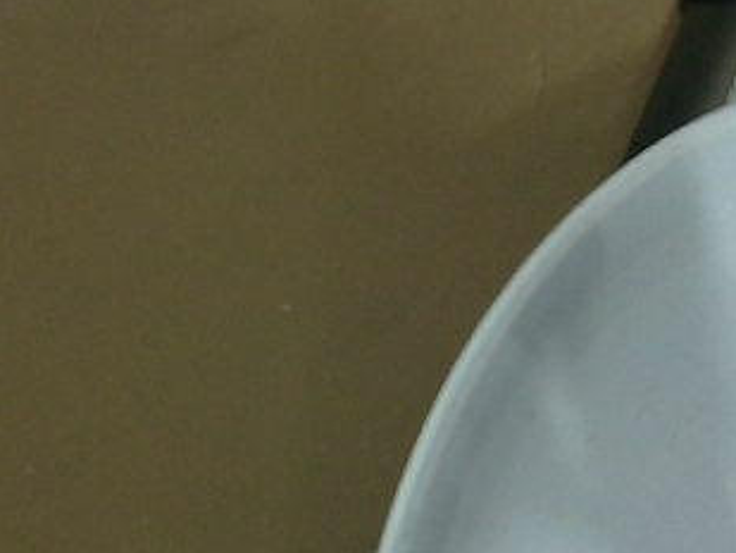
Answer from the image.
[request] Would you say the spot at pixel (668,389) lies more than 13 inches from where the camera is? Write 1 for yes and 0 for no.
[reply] 0
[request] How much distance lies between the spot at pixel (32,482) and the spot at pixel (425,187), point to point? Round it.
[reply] 3 inches
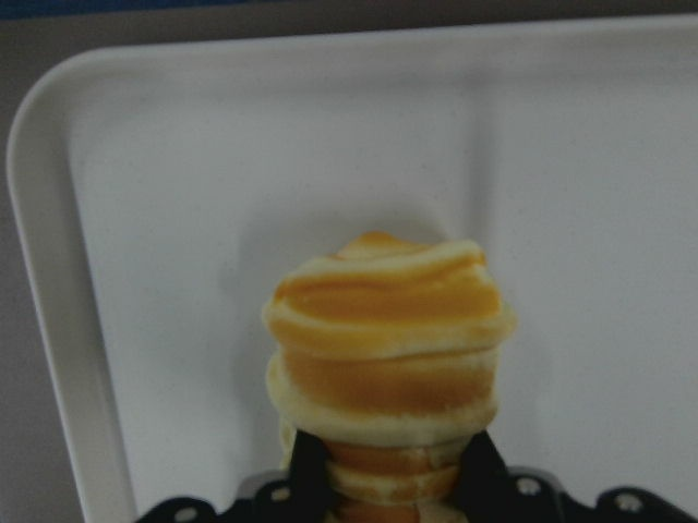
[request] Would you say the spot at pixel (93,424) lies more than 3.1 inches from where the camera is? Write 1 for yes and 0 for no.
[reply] 1
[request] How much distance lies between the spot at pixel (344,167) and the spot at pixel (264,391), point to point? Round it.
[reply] 3 inches
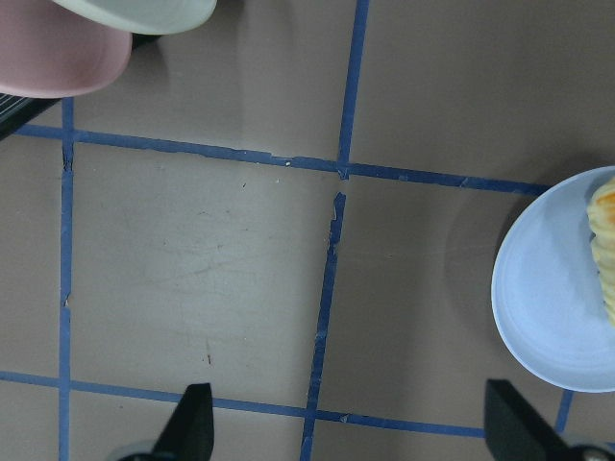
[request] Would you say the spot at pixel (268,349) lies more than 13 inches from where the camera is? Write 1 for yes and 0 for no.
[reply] 1
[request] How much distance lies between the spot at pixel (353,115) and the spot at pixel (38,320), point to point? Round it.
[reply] 14 inches
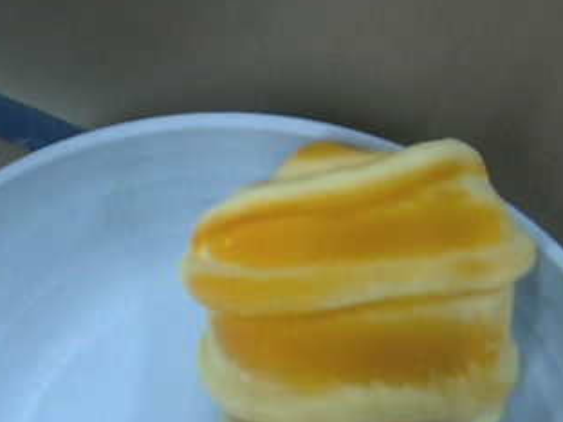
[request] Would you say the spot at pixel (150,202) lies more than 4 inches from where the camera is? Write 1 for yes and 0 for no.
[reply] 1
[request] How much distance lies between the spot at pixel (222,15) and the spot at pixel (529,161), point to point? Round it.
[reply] 3 inches
